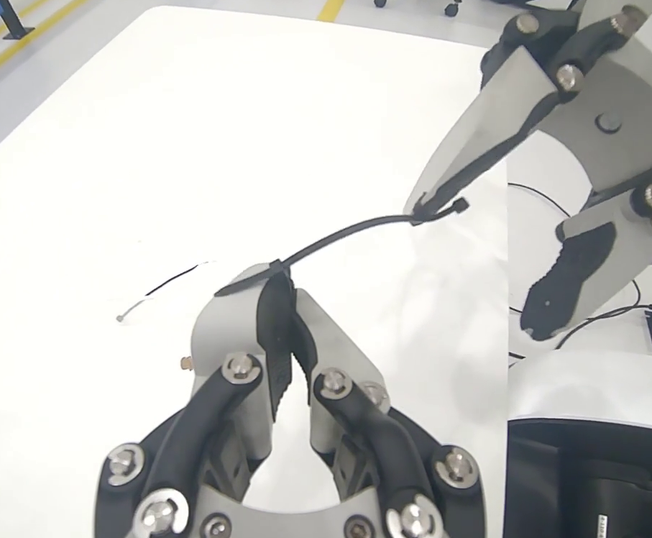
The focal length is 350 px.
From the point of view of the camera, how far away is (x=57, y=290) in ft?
0.923

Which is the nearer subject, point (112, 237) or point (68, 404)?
point (68, 404)

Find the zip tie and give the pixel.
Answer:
[349, 232]

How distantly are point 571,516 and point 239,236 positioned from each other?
659 millimetres

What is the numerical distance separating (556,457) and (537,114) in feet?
2.169

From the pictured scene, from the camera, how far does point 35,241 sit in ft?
1.006

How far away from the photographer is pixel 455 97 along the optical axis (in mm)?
467

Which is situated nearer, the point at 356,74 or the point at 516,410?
the point at 356,74

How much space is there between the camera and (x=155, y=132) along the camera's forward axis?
40.0 centimetres

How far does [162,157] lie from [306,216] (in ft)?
0.613

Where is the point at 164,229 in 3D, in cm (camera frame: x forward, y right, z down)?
(32.6, -15.8, -4.0)

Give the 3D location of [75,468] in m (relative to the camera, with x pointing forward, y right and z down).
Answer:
(0.210, -0.176, 0.141)

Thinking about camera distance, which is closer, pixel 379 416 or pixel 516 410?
pixel 379 416

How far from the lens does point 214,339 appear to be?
8.2 centimetres

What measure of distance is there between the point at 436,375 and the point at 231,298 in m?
0.227

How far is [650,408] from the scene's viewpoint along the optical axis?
517 mm

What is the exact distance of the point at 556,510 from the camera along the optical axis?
525 mm

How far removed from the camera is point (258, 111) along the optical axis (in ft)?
1.419
